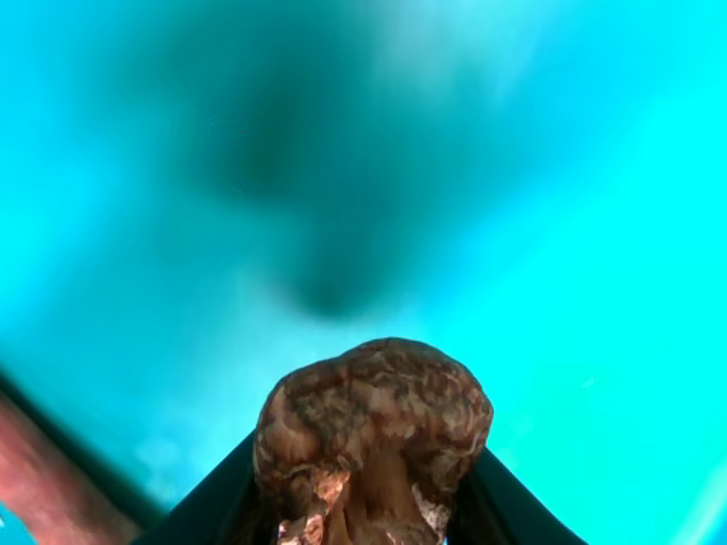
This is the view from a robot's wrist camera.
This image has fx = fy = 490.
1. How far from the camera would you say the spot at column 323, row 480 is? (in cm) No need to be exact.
7 centimetres, roughly.
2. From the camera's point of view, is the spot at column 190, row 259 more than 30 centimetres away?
no
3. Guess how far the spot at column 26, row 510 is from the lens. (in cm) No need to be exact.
The depth is 14 centimetres.
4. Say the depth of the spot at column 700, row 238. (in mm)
Roughly 140 millimetres from the viewpoint.
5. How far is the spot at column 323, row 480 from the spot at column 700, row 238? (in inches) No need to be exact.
About 5 inches, straight-line.
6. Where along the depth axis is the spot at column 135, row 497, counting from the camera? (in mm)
That's 164 millimetres.
